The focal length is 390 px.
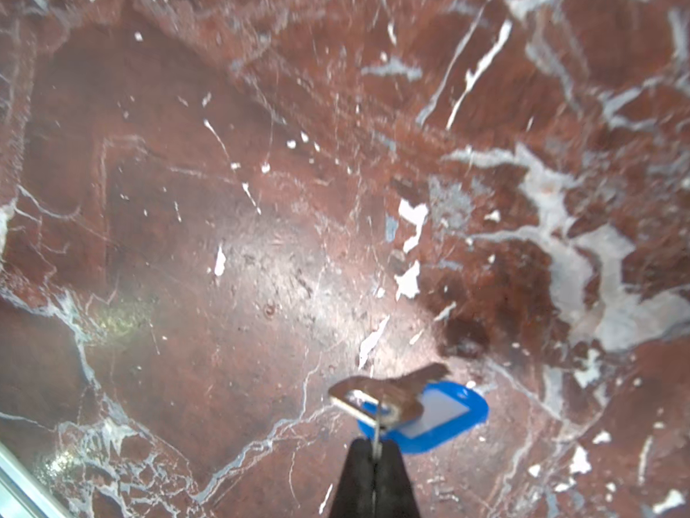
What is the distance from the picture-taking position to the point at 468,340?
14.2 cm

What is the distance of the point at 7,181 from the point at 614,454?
0.297m

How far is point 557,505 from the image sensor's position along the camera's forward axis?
14.2cm

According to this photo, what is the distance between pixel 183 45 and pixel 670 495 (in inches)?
9.32

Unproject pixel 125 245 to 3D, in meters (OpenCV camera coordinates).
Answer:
(-0.103, -0.007, 0.193)

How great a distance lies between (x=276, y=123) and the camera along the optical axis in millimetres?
154

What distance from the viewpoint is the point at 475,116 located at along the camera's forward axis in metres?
0.128

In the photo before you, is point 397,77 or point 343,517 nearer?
point 343,517

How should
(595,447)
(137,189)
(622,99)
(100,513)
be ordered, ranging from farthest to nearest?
(100,513) > (137,189) > (595,447) > (622,99)

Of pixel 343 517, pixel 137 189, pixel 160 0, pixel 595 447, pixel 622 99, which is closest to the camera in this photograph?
pixel 343 517

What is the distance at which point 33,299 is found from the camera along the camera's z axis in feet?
0.731

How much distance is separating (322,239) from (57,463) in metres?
0.208

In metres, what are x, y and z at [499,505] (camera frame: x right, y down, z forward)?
(0.058, 0.086, 0.149)

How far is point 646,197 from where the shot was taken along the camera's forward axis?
0.375 feet

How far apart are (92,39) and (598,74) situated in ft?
0.679

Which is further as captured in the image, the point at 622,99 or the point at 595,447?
the point at 595,447

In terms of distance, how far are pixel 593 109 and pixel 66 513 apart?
322mm

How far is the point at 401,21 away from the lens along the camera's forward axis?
0.130m

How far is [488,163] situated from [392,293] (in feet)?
0.186

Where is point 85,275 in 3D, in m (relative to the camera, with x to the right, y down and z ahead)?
(-0.129, 0.007, 0.206)

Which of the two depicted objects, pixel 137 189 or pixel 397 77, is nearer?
pixel 397 77

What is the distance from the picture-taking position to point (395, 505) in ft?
0.237

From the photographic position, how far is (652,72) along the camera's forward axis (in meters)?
0.108
